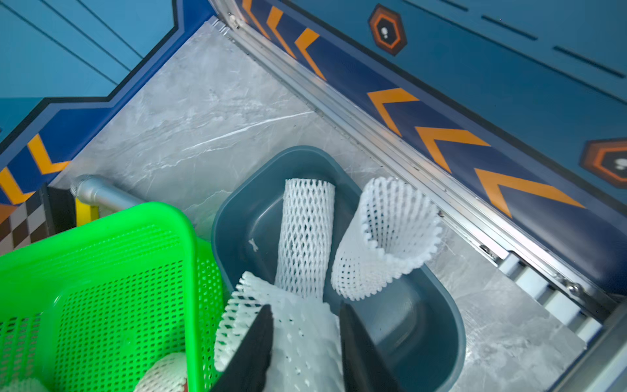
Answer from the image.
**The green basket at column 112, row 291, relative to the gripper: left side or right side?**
left

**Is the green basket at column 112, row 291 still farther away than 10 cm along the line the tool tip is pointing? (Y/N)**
Y

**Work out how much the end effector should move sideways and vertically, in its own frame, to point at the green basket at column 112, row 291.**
30.3 cm to the left, 19.4 cm down

